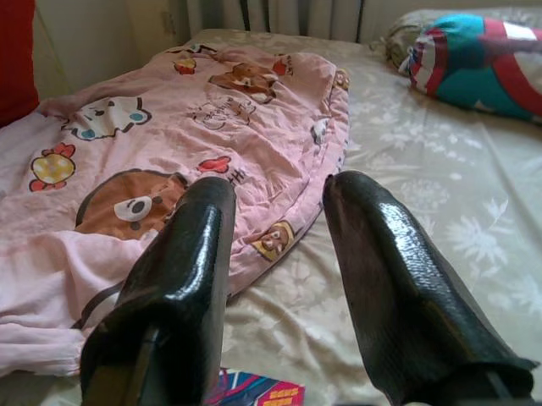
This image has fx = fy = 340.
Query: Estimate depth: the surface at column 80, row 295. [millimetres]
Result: 396
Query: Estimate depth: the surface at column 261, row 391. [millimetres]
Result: 352
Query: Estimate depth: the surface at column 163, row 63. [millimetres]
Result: 974
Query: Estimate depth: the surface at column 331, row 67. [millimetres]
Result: 868
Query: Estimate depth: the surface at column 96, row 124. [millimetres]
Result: 717
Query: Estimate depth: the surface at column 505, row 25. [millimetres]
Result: 807
